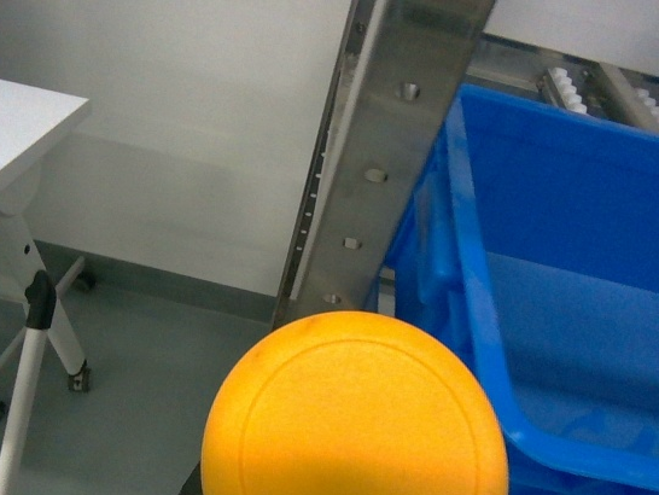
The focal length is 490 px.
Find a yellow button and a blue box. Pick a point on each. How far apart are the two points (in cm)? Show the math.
Yellow button: at (355, 447), depth ≈ 6.3 cm
Blue box: at (563, 302), depth ≈ 49.4 cm
Offset in the image plane ≈ 28.1 cm
Depth offset = 49.4 − 6.3 = 43.1 cm
Distance = √(offset in the image plane² + depth offset²) = √(28.1² + 43.1²) = 51.5 cm
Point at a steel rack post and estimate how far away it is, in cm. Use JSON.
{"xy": [382, 157], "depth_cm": 27.9}
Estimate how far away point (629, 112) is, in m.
0.820
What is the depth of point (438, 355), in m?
0.066
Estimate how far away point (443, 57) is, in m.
0.242
